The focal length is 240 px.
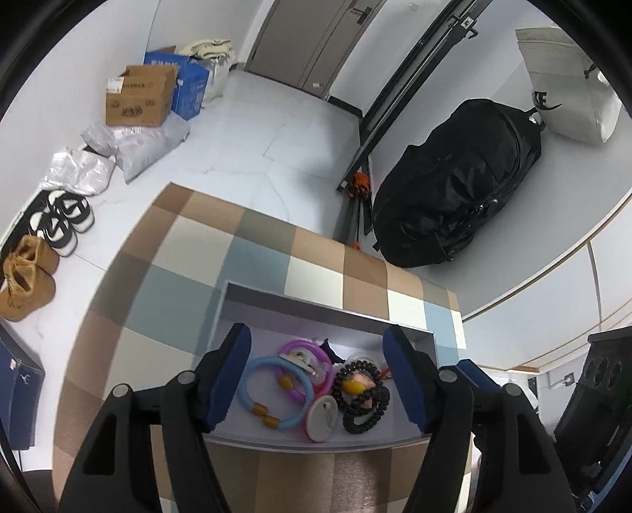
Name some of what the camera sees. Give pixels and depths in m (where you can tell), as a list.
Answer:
- purple bangle (309, 346)
- checked tabletop (190, 253): 0.204 m
- light blue bangle (253, 395)
- shallow grey box (328, 312): 0.170 m
- black backpack (462, 182): 0.356 m
- white tiled floor (277, 130): 1.220 m

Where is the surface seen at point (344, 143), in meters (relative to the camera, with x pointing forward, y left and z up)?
(1.489, -0.198, 0.855)

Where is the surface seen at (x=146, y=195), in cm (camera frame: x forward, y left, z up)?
(66.4, 58.2, 25.5)

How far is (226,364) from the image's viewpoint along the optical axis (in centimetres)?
8.1

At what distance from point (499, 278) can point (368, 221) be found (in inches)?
26.48

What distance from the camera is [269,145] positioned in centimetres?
111.0

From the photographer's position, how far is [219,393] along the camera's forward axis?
2.75 inches

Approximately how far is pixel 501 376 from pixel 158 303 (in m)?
1.495

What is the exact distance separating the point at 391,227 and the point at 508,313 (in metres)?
0.339

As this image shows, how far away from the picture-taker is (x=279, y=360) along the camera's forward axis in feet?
0.563

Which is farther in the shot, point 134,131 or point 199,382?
point 134,131

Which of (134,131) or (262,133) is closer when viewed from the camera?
(134,131)

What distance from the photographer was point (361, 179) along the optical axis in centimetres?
109.8

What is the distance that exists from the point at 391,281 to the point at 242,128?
3.942 ft

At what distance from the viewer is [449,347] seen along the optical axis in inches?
11.21

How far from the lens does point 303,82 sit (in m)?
1.785

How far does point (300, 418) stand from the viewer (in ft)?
0.518

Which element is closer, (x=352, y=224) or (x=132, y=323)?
(x=132, y=323)
